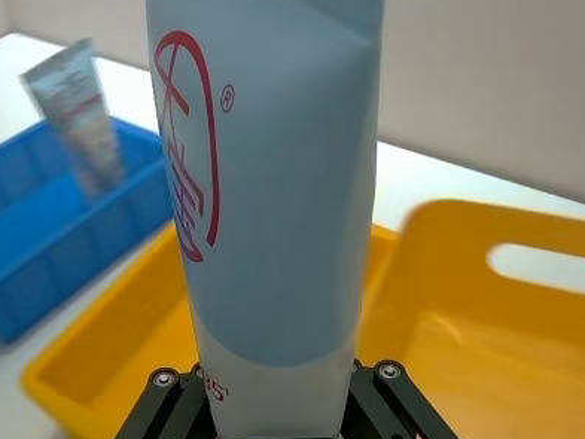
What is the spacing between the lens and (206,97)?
0.289 ft

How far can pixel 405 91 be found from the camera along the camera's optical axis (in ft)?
1.87

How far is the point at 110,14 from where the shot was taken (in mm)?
777

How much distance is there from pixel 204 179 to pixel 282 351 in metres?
0.04

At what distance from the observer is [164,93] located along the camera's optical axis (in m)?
0.10

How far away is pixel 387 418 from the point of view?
139 mm

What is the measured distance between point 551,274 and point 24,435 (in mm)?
419

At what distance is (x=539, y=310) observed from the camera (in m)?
0.42

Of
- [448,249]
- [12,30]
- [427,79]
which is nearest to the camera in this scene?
[448,249]

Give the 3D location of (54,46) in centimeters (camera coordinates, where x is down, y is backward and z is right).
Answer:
(-27.6, -90.9, -38.1)

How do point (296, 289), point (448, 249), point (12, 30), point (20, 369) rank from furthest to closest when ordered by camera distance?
point (12, 30) > point (20, 369) > point (448, 249) > point (296, 289)

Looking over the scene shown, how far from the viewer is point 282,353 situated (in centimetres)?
10.8

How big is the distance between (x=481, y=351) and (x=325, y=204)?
378mm

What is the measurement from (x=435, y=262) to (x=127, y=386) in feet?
0.79

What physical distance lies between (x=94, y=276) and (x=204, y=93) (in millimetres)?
477

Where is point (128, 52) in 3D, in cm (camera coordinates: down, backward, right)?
(-23.4, -80.7, -23.0)

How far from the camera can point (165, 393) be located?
0.14 meters

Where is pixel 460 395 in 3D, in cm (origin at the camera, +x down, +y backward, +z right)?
(12.1, -40.8, 11.5)

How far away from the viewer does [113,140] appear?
556 millimetres

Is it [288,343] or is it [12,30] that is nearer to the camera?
[288,343]

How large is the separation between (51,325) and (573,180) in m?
0.47

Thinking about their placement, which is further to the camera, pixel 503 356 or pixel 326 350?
pixel 503 356

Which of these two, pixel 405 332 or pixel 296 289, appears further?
pixel 405 332
